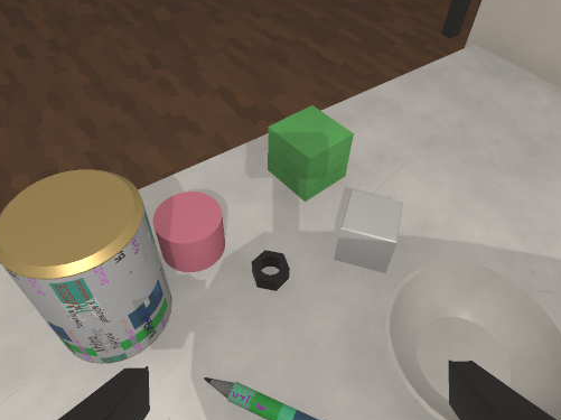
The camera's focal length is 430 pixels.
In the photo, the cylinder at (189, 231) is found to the left of the gripper.
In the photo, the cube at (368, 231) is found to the right of the gripper.
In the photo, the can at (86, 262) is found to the left of the gripper.
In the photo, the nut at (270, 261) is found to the left of the gripper.
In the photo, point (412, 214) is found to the right of the gripper.
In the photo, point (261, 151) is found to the left of the gripper.
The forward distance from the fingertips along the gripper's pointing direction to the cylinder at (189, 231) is 156 millimeters.
